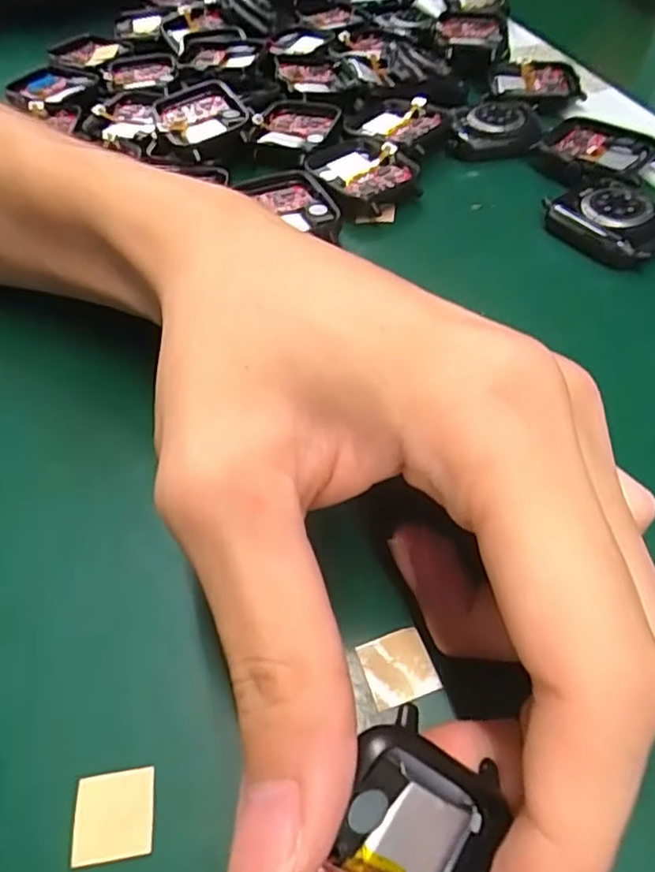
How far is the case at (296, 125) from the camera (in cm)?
28.4
